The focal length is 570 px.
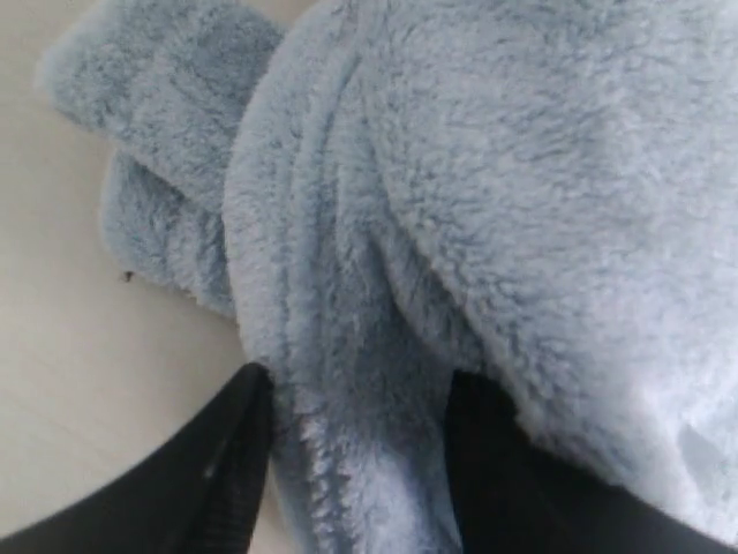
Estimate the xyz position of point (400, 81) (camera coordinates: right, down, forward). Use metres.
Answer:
(0.006, -0.029, 0.097)

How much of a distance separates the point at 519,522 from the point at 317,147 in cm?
7.2

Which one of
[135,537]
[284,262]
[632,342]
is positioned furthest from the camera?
[284,262]

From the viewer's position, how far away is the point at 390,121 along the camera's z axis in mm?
97

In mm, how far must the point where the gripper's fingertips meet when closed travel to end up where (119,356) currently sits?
64

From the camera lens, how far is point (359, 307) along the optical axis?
107mm

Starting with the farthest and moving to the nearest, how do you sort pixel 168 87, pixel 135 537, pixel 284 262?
pixel 168 87 > pixel 284 262 > pixel 135 537

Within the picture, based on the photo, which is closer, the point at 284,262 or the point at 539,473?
the point at 539,473

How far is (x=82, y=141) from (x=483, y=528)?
129 mm

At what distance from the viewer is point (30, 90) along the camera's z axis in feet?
0.479

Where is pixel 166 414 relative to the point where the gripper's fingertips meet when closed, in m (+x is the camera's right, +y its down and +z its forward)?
(-0.049, 0.008, 0.021)

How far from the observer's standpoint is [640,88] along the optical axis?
0.086 m

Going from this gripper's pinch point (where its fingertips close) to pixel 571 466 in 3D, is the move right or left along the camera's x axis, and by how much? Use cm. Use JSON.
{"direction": "right", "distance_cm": 2.8}

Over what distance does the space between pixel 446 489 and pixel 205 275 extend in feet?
0.240

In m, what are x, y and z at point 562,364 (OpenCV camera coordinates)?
(0.027, 0.016, 0.080)

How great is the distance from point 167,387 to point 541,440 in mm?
96

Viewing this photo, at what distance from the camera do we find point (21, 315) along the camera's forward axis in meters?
0.138

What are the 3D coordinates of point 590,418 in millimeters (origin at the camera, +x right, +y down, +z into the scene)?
(31, 23, 79)

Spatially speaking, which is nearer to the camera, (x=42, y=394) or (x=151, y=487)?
(x=151, y=487)

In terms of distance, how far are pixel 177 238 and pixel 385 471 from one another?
0.244 ft

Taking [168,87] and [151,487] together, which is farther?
[168,87]

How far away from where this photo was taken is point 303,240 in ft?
0.359

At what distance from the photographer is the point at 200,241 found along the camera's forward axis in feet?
0.453

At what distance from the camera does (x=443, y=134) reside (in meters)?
0.092

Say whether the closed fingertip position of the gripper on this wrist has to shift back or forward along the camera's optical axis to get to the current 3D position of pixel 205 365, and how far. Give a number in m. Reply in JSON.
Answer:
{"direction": "forward", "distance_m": 0.024}

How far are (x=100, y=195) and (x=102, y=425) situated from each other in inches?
2.22

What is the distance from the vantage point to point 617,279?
3.25 inches
